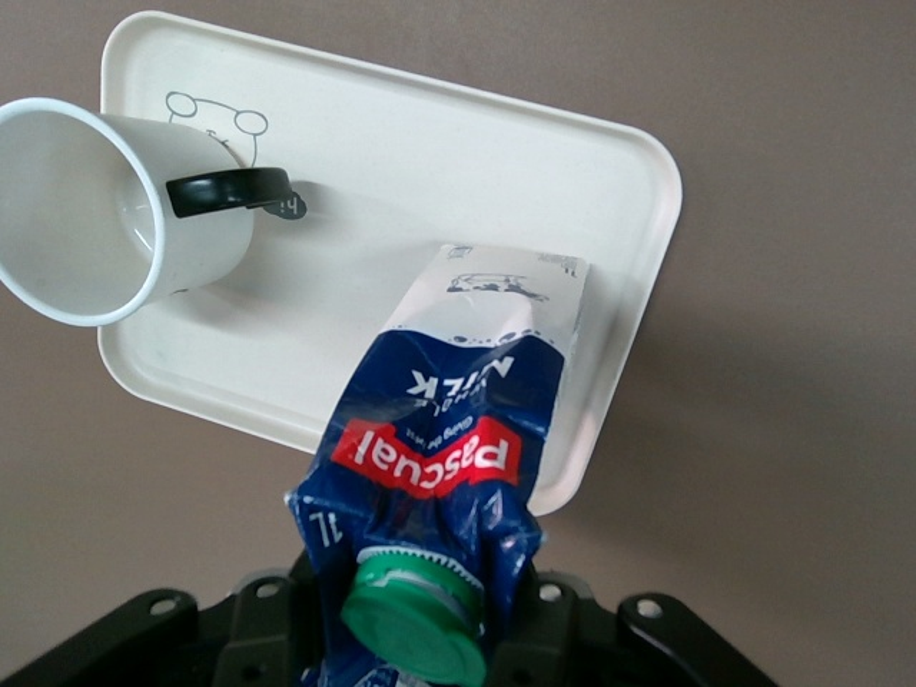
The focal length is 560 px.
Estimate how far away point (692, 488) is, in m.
0.317
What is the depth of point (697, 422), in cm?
30.5
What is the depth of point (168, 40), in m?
0.290
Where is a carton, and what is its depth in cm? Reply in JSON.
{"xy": [458, 415], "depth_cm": 13.1}
